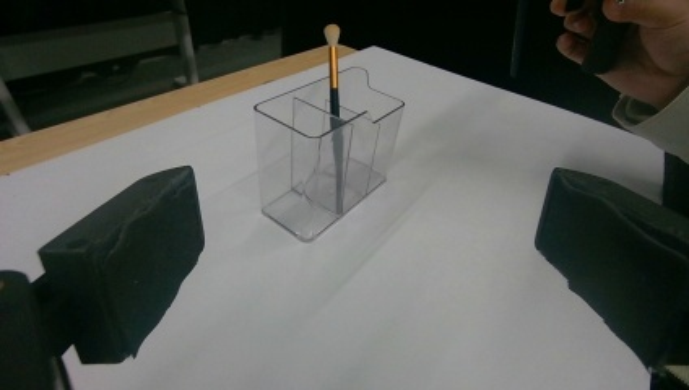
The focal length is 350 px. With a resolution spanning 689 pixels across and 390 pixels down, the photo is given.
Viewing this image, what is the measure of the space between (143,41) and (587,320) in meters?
1.930

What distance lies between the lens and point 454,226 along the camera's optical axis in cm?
32.8

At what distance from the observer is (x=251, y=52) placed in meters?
2.445

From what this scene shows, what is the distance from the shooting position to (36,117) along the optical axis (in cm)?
156.4

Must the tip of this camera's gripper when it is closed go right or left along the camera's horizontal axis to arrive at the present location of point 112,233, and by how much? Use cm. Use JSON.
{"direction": "left", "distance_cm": 4.5}

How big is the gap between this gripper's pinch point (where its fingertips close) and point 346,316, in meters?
0.164

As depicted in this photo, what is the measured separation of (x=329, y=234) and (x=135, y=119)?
316 mm

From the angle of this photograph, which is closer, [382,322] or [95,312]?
[95,312]

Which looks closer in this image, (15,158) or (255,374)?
(255,374)

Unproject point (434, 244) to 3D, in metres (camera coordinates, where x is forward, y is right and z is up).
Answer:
(0.308, 0.079, -0.043)

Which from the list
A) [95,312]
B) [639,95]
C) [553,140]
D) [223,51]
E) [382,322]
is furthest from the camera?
[223,51]

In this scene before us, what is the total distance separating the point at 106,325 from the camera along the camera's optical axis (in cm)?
6.1

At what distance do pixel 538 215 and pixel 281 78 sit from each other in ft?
1.332

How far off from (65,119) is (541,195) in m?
1.929

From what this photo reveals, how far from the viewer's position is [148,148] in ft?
1.222

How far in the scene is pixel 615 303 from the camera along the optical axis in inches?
2.54

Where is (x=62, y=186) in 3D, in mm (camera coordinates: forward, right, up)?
(316, -255, 8)

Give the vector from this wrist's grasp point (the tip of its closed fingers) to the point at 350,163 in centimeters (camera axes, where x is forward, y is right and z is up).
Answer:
(17.5, 0.0, 2.1)

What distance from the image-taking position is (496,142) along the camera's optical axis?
0.462m

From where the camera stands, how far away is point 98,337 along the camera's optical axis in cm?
6.2

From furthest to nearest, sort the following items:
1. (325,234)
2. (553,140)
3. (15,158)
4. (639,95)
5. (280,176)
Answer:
(553,140) → (15,158) → (639,95) → (325,234) → (280,176)

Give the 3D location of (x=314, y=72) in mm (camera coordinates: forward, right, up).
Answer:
(580, -50, 203)

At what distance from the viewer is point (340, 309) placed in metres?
0.249

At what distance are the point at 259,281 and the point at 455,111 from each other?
39.6cm

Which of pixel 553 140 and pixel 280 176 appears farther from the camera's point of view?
pixel 553 140

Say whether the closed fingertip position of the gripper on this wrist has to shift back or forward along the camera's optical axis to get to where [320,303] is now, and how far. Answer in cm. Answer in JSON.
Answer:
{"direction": "forward", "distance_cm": 14.3}

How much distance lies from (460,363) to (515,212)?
184mm
